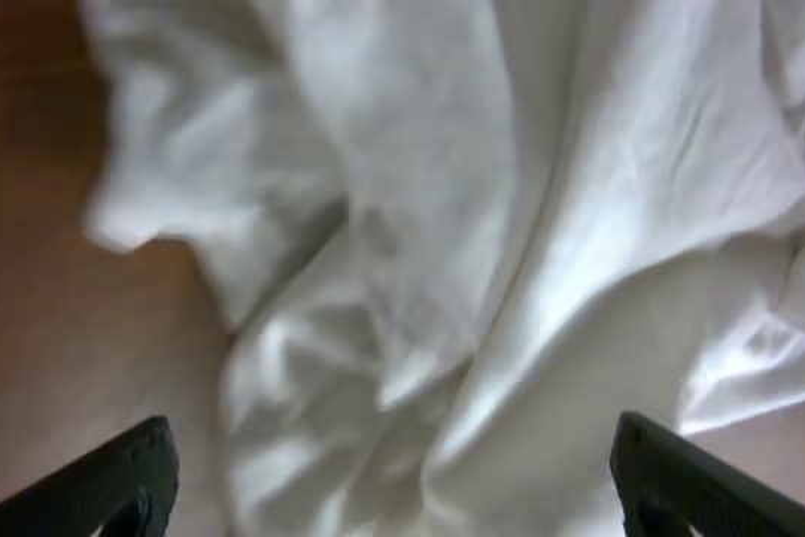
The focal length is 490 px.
Q1. How far left/right, up/down and in/out from the fingertips is the white cloth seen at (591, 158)?
A1. Roughly 4 cm right, 5 cm up and 2 cm forward.

